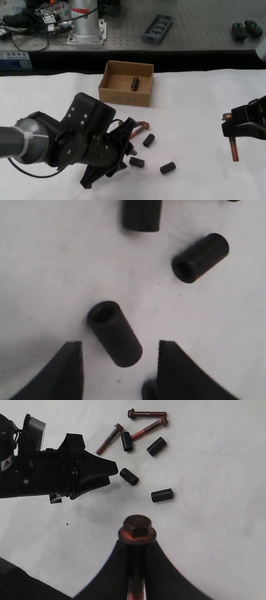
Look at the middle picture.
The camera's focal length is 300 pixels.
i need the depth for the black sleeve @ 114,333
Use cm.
Maybe 14.9 centimeters.
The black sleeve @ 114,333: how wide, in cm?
1.8 centimeters wide.
